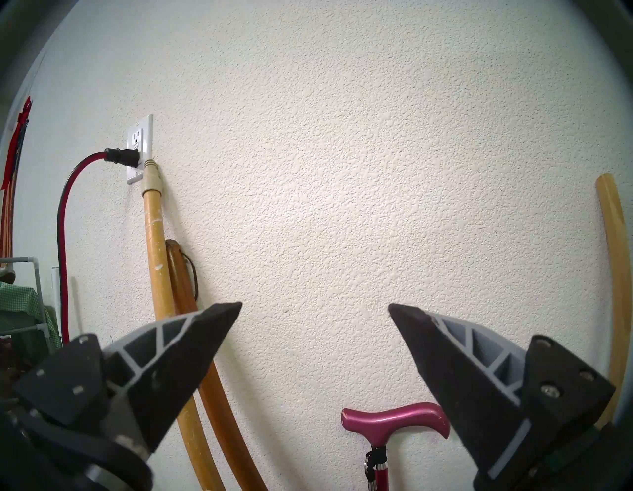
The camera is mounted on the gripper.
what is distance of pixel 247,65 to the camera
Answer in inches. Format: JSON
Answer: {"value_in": 12.5}
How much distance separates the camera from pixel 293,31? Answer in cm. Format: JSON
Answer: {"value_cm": 29.6}
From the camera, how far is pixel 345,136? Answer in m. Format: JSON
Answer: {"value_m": 0.275}
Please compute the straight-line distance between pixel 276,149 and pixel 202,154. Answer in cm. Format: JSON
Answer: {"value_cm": 12.3}
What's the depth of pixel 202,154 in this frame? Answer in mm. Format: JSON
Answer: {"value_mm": 338}
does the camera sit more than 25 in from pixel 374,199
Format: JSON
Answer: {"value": false}
